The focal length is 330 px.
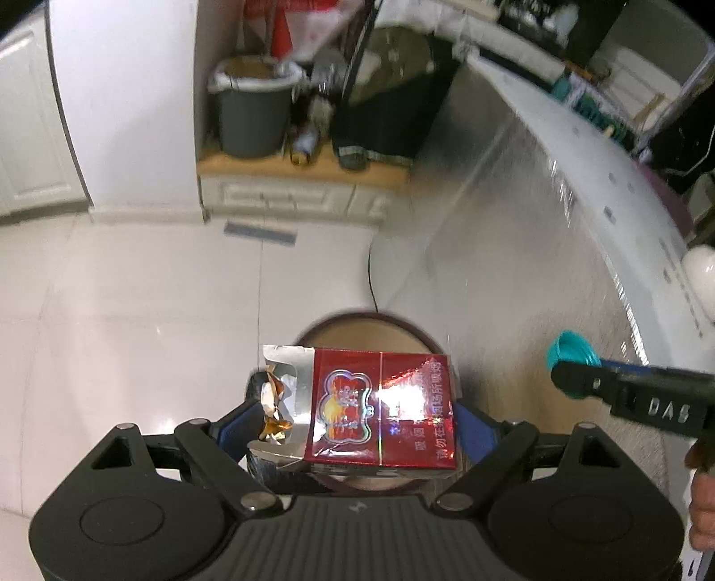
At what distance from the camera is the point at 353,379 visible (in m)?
0.14

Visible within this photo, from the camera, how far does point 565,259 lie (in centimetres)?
36.2

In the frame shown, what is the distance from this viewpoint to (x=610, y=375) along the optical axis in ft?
0.43

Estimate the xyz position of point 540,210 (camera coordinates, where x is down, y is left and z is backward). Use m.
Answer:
(-0.163, -0.258, -0.401)

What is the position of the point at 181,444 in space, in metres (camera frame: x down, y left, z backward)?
(0.033, 0.049, -0.081)

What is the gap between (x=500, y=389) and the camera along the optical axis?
0.48m

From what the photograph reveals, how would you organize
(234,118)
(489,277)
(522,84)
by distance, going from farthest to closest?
(234,118)
(522,84)
(489,277)

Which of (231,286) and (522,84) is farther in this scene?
(231,286)

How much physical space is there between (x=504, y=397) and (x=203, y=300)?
2.789 feet

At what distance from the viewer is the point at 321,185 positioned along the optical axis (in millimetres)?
989

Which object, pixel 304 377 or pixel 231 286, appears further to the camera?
pixel 231 286

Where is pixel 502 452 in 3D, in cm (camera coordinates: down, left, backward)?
(3.4, -3.9, -7.9)

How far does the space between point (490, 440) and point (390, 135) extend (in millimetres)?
1041

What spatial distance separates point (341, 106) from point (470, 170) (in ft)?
1.67

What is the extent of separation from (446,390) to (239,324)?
0.88m

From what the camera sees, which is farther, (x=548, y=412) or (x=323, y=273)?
(x=323, y=273)

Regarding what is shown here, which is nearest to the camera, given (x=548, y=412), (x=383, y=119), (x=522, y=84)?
(x=548, y=412)

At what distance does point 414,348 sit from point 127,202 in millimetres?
1060

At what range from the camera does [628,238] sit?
1.193ft

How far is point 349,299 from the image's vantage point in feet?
3.49

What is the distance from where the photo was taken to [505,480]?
68 mm

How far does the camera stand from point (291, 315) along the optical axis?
0.99 m

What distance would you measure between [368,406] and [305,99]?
41.37 inches
